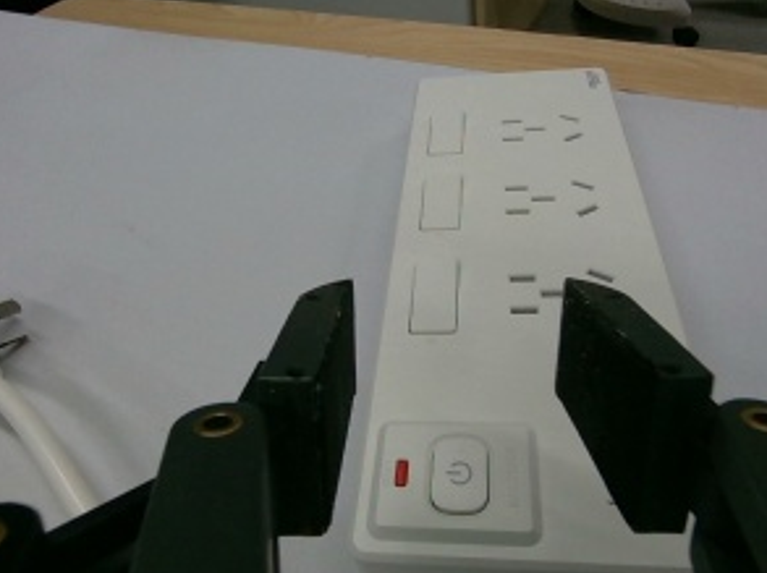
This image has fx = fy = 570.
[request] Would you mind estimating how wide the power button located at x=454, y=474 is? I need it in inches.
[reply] 0.5 in
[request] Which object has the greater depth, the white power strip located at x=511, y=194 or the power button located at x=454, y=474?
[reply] the white power strip
